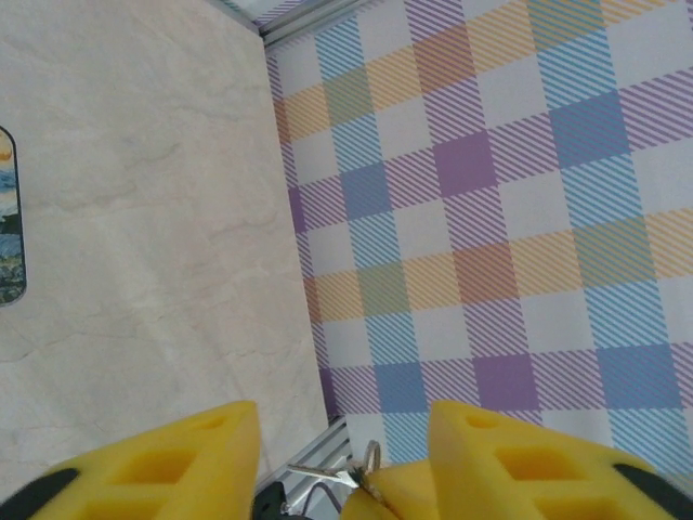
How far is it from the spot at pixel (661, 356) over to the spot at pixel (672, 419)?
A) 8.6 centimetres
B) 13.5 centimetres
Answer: A
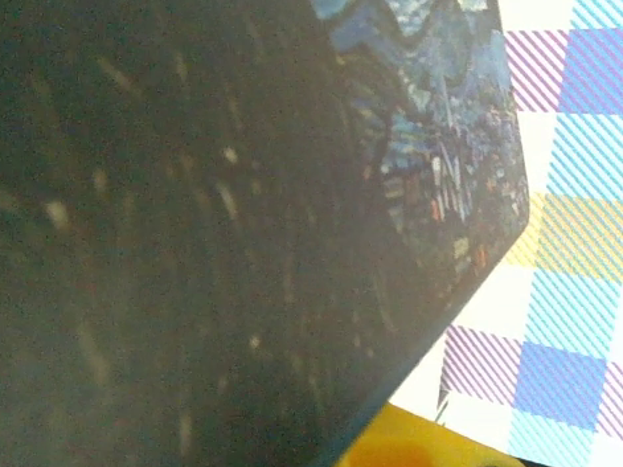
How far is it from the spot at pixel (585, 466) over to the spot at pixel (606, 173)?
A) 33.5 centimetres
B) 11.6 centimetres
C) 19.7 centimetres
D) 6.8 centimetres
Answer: A
